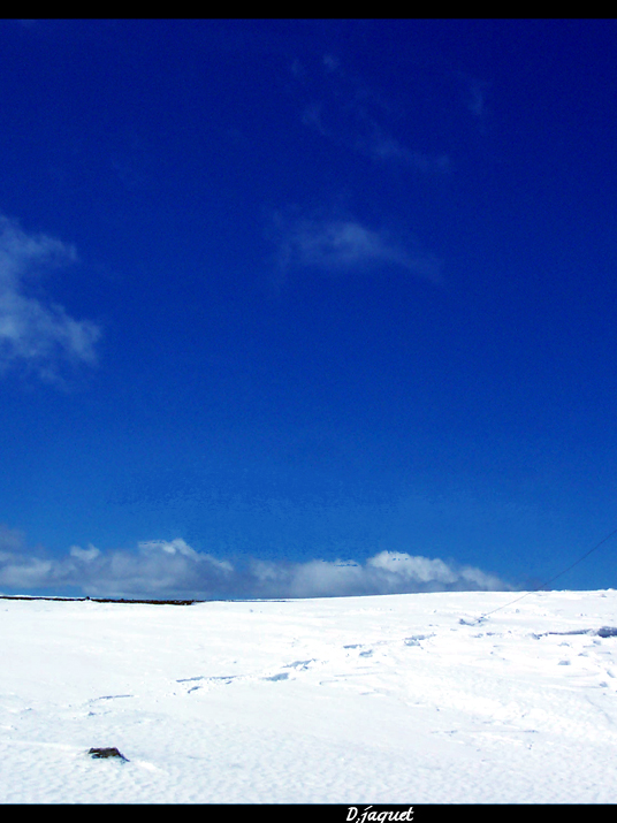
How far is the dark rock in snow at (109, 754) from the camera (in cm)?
468.8
